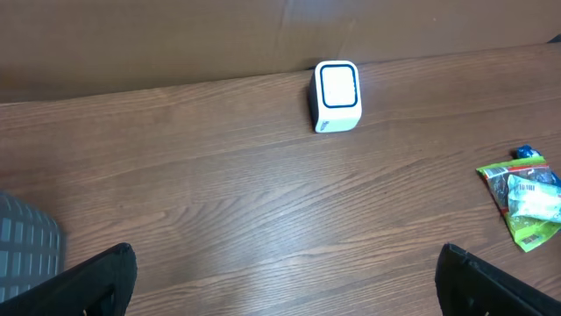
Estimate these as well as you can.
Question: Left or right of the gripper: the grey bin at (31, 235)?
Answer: Left for the grey bin.

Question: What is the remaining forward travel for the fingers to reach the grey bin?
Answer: 208 mm or so.

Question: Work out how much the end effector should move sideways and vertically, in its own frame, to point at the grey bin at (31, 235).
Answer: It's 321 mm to the left and 175 mm down in the gripper's frame.

